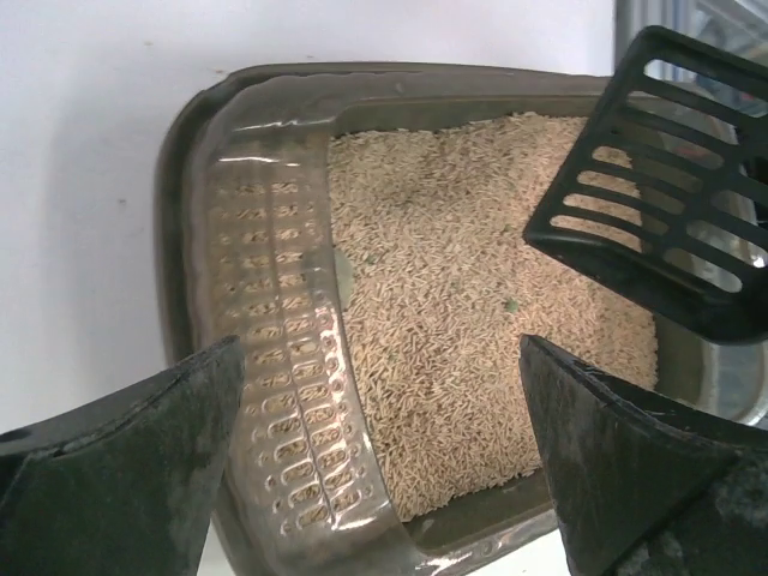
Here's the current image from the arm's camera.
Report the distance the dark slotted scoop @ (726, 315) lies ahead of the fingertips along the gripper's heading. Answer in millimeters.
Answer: 36 mm
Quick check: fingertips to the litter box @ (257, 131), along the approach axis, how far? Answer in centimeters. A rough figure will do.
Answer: 9 cm
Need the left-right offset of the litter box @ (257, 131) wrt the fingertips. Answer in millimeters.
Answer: 50 mm left
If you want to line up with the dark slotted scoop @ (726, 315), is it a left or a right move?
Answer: right
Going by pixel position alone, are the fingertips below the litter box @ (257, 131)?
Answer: yes
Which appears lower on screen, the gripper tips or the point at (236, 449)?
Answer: the point at (236, 449)
